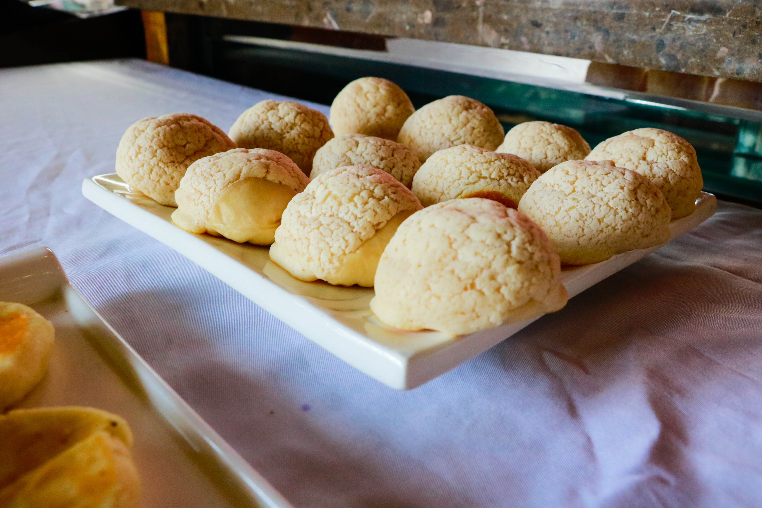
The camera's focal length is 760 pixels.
the spot at pixel column 655, row 294 to the spot at pixel column 716, row 387 depth separation:
0.088 m
range to the white rectangular serving platter at column 329, row 301:
0.406 m
estimated depth of the spot at pixel column 538, row 302:
0.372 m
the spot at pixel column 102, row 340 distance to camera:
0.389 m
point-to-point distance the white rectangular serving platter at column 329, row 301–the spot at pixel column 538, row 302:
0.110 m
